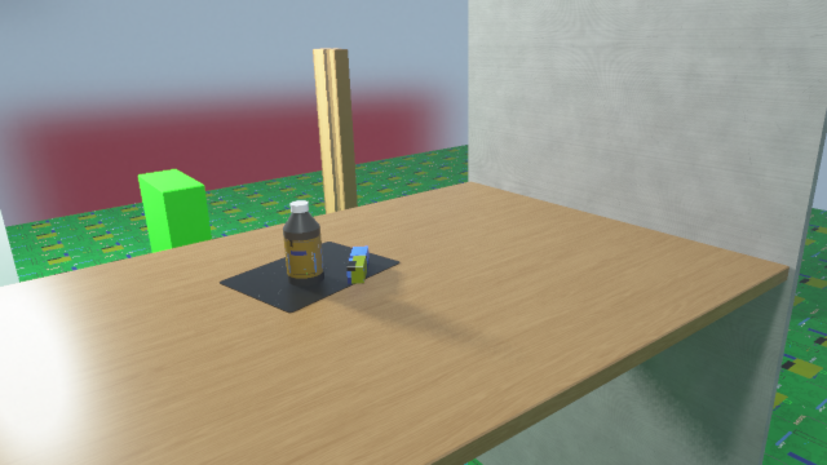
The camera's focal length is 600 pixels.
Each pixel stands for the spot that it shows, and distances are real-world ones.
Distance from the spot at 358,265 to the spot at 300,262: 3.9 inches
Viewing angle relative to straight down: 71 deg
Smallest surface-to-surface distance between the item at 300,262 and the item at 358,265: 1.8 inches
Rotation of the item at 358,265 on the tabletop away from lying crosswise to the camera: 89 deg
